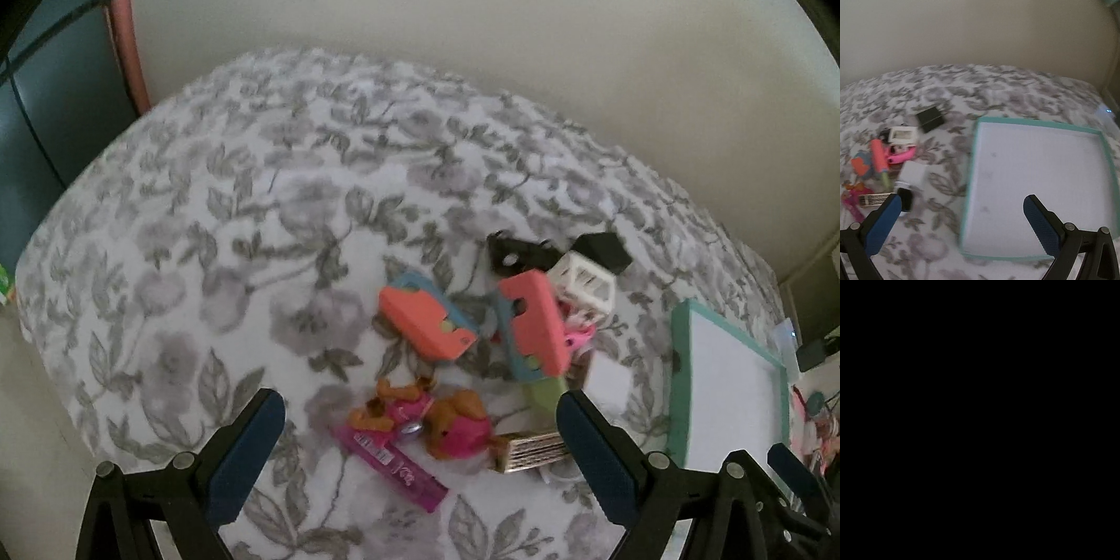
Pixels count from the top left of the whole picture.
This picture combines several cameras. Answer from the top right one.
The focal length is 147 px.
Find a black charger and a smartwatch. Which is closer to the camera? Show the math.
Black charger: at (931, 118), depth ~ 28.9 cm
Smartwatch: at (906, 198), depth ~ 20.3 cm
Comparison: 20.3 < 28.9
Closer to the camera: smartwatch
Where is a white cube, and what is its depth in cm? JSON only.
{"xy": [914, 175], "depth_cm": 22.5}
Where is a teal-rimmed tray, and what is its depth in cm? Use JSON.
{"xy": [1037, 123], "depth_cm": 25.0}
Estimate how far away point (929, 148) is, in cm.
28.2
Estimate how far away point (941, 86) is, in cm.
38.4
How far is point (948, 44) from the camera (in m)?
0.435
